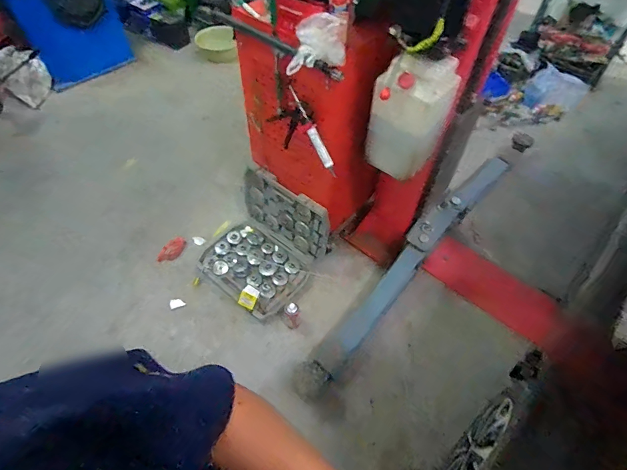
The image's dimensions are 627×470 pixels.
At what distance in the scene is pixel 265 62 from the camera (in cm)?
130.5

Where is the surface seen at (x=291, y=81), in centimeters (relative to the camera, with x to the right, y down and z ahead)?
(-7.1, -49.0, 119.5)

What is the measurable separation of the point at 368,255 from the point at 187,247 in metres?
0.928

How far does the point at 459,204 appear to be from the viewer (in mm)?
1793

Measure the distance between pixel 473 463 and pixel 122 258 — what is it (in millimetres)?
1774

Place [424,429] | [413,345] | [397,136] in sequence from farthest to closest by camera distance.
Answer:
[413,345] → [424,429] → [397,136]

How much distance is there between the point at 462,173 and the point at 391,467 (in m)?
2.014

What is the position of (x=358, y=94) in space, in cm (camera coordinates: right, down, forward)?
(16.1, -50.5, 134.3)

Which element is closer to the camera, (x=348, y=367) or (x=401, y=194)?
(x=348, y=367)

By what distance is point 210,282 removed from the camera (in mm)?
1751

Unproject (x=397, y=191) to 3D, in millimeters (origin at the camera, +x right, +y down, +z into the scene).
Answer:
(410, -215, 1836)

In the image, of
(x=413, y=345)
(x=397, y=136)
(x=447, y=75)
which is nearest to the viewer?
(x=447, y=75)

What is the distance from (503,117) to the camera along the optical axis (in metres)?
2.527

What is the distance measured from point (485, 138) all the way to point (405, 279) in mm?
1576

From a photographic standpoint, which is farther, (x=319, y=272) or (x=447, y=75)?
(x=319, y=272)

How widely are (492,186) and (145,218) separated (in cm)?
188.6

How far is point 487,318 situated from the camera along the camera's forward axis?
1620mm

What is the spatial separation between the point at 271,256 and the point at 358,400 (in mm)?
751

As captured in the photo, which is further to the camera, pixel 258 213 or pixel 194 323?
pixel 258 213

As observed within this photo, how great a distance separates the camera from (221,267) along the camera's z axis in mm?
1774

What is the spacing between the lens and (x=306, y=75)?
1189 mm

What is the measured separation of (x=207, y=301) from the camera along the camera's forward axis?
1.707 m

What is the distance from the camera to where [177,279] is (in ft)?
6.266
